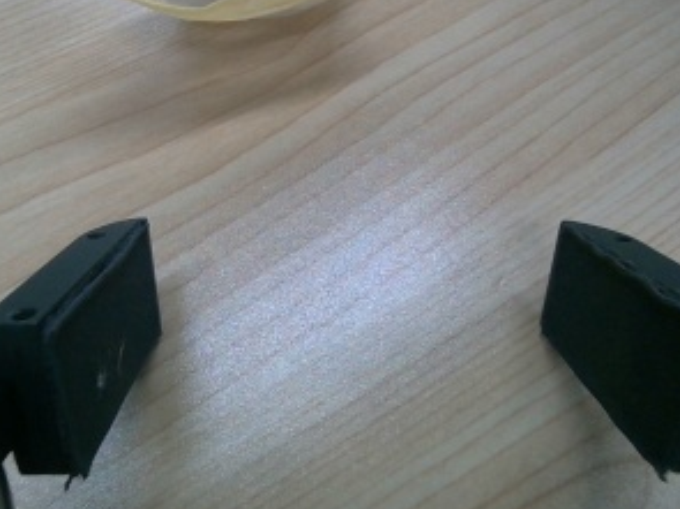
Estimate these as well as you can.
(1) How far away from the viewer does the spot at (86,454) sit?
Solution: Around 68 mm
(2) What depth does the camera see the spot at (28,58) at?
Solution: Around 129 mm
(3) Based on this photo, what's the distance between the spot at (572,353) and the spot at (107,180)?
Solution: Around 105 mm
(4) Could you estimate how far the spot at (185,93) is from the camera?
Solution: Around 127 mm
